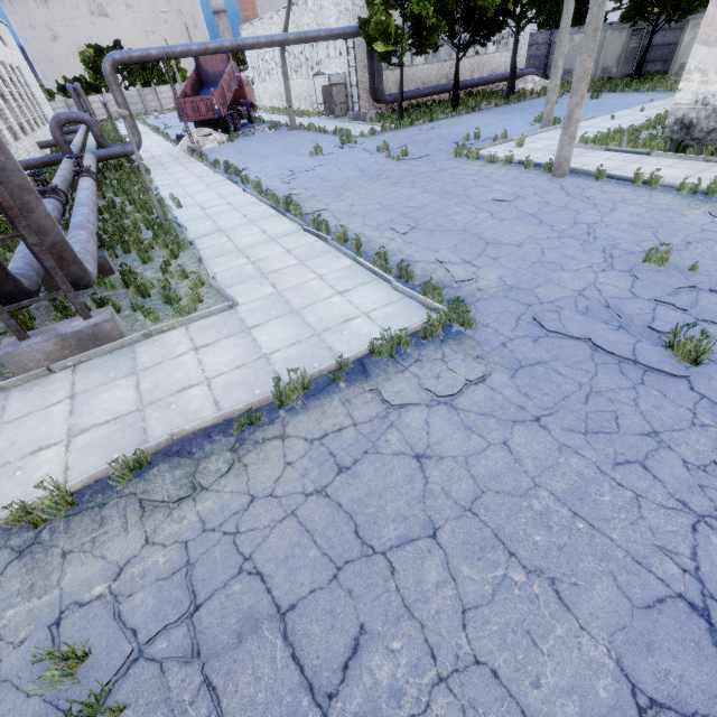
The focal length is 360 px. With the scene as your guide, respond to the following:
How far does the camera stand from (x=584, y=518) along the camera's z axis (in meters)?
3.55

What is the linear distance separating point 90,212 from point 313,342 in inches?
350

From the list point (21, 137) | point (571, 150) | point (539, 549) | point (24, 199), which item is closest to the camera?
point (539, 549)

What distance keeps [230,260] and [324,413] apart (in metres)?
6.32

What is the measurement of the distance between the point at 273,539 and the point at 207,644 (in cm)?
96

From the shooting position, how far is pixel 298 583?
3381 millimetres

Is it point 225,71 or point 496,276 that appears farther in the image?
point 225,71

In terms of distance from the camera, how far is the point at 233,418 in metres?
5.09

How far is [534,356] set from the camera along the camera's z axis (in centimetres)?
539

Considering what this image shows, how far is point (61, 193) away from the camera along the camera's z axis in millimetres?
12953

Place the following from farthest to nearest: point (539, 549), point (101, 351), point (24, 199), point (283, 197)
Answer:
point (283, 197) > point (101, 351) > point (24, 199) > point (539, 549)

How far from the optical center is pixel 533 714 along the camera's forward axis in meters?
2.56

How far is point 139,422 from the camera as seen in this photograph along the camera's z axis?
5230 millimetres

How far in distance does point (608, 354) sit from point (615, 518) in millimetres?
2643

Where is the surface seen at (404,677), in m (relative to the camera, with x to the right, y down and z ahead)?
(0.36, 2.48, 2.79)

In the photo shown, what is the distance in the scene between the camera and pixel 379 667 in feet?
9.36

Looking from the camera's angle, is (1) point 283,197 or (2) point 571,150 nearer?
(2) point 571,150

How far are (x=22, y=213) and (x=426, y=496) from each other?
24.0ft

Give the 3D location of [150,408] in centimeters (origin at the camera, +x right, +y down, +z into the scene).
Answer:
(-315, 76, 544)

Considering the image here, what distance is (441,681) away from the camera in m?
2.75

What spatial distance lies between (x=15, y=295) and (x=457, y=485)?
788cm

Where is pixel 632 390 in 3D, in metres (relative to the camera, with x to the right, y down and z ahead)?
(3.59, 0.42, 4.70)

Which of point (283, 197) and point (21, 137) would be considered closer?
point (283, 197)
